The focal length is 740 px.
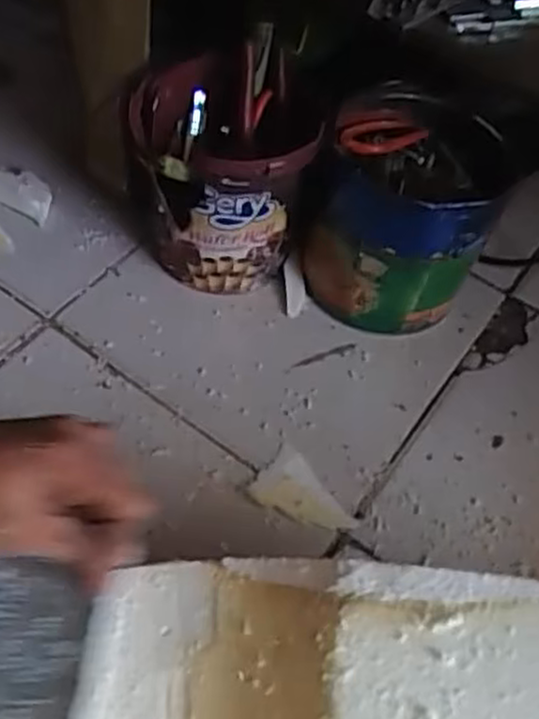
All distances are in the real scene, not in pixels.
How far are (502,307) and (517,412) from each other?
0.12 metres

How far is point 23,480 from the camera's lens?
0.36 m

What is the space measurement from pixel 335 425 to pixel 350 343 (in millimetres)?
84

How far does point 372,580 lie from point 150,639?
12.0cm

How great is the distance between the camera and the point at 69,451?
37.1cm

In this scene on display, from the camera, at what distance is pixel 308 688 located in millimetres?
358

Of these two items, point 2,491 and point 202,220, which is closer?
point 2,491

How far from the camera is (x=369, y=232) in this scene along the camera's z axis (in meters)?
0.60

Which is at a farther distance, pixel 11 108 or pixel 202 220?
pixel 11 108

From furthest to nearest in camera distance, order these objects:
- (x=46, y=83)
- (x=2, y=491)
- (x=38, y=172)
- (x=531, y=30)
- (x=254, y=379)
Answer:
1. (x=46, y=83)
2. (x=38, y=172)
3. (x=254, y=379)
4. (x=531, y=30)
5. (x=2, y=491)

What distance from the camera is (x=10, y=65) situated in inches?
32.44

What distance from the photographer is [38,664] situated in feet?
1.23

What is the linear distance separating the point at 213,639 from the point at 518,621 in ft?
0.51

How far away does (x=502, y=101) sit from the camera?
23.10 inches

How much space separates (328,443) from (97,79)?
0.36m

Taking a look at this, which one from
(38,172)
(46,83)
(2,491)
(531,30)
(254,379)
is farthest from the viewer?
(46,83)

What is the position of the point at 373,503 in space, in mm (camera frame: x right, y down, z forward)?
(77, 109, 570)

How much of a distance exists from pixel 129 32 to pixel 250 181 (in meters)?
0.15

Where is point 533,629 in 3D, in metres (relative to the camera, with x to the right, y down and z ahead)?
(0.130, 0.133, 0.379)

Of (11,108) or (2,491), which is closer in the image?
(2,491)

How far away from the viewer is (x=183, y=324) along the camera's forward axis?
2.085 ft

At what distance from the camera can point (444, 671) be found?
36.4 centimetres

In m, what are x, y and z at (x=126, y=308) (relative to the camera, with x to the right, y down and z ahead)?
(-0.125, -0.044, 0.638)
